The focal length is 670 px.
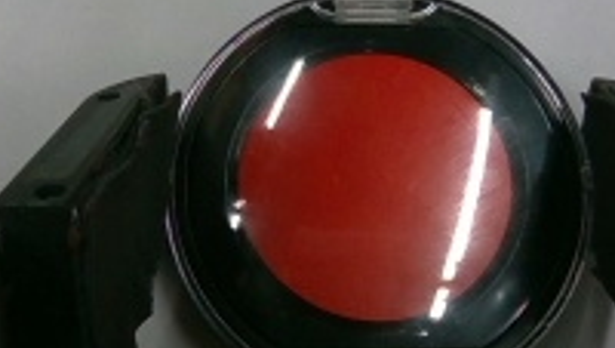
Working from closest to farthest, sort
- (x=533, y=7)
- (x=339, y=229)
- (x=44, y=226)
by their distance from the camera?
(x=44, y=226) < (x=339, y=229) < (x=533, y=7)

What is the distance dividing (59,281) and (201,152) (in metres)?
0.028

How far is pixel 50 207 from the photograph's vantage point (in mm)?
63

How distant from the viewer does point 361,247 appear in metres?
0.084

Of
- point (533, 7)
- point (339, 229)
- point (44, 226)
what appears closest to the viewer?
point (44, 226)

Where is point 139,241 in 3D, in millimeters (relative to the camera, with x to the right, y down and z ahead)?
(-20, 8, 80)

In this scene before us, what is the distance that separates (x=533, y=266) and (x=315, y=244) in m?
0.027

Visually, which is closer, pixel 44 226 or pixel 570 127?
pixel 44 226

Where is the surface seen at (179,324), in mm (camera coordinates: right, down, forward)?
(-18, 21, 98)

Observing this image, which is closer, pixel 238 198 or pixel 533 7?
pixel 238 198

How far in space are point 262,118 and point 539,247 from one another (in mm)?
39

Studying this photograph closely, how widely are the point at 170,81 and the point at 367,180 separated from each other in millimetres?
41

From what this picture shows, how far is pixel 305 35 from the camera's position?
90 millimetres

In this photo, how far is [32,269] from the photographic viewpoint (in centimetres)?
6.5

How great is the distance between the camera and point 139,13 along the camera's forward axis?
0.112 m

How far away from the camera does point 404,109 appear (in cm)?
8.8

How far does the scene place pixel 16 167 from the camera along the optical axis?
0.343 ft

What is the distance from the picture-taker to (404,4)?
9.0 centimetres

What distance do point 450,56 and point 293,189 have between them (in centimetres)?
2.8

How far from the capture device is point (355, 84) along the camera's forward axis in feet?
0.290

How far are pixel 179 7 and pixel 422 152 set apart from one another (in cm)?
5.2

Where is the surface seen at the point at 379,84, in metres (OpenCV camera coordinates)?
(0.010, -0.012, 0.088)

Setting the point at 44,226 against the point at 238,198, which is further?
the point at 238,198
